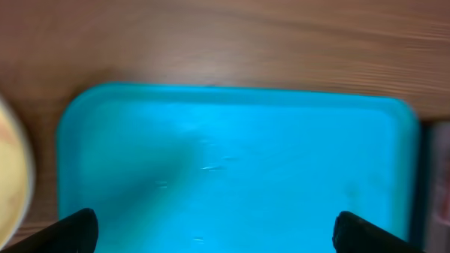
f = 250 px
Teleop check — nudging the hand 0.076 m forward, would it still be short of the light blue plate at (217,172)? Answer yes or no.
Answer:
yes
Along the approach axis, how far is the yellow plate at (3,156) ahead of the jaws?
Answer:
about 0.095 m
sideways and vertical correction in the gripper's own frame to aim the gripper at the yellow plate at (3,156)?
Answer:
left by 0.170 m and down by 0.028 m
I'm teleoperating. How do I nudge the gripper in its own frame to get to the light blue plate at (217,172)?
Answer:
right by 0.001 m, down by 0.075 m and forward by 0.142 m
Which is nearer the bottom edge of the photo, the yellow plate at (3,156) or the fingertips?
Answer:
the fingertips
